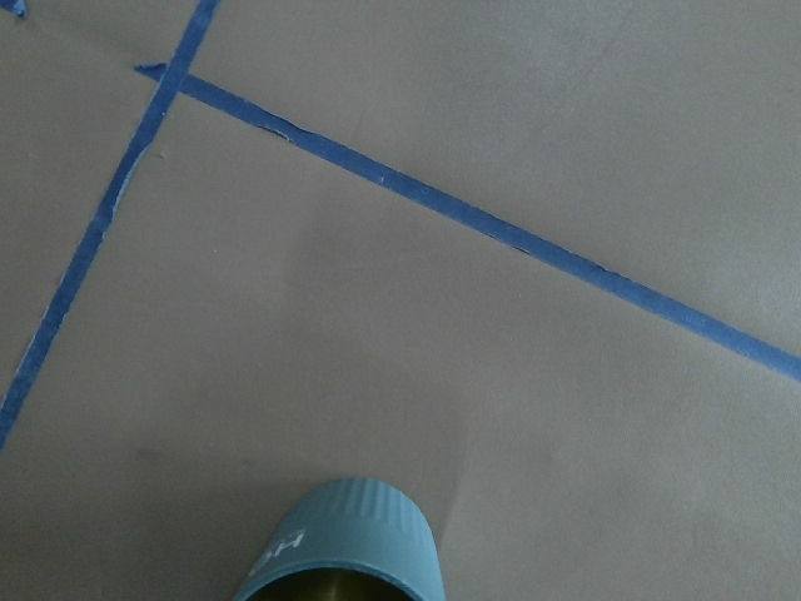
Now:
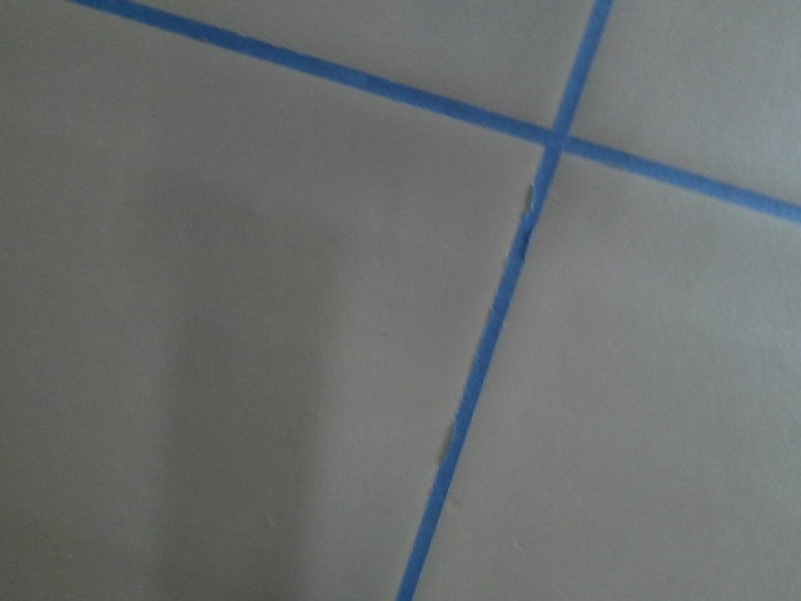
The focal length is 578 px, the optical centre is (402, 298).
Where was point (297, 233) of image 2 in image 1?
[597, 491]
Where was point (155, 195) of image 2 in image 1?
[437, 423]
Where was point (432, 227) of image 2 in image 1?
[758, 507]
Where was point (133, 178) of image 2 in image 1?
[414, 398]
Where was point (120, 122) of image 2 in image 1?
[412, 331]
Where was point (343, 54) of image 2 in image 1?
[685, 294]
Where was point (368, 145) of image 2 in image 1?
[698, 402]
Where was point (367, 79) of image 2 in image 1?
[708, 326]
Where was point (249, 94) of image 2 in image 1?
[569, 323]
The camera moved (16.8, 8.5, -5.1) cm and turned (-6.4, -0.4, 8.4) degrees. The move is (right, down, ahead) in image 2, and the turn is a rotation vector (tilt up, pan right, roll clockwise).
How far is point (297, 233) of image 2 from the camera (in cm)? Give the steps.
Same point in image 1: (597, 491)
Lens distortion: small
Without the rotation = (597, 491) rotated by (6.4, 0.4, -8.4) degrees = (617, 392)
Shift in x = 617 - 297 = 320 px
Pixels from centre = 617 - 402 = 215 px
Depth = (focal length · move right - pixels from centre · move ahead) / shift = (578 · 16.8 - 215 · (-5.1)) / 320 = (9710.4 - (-1096.5)) / 320 = 10806.9 / 320 = 33.8 cm
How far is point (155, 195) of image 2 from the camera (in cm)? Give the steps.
Same point in image 1: (437, 423)
Lens distortion: small
Without the rotation = (437, 423) rotated by (6.4, 0.4, -8.4) degrees = (453, 350)
Shift in x = 453 - 155 = 298 px
Pixels from centre = 453 - 402 = 51 px
Depth = (focal length · move right - pixels from centre · move ahead) / shift = (578 · 16.8 - 51 · (-5.1)) / 298 = (9710.4 - (-260.1)) / 298 = 9970.5 / 298 = 33.5 cm
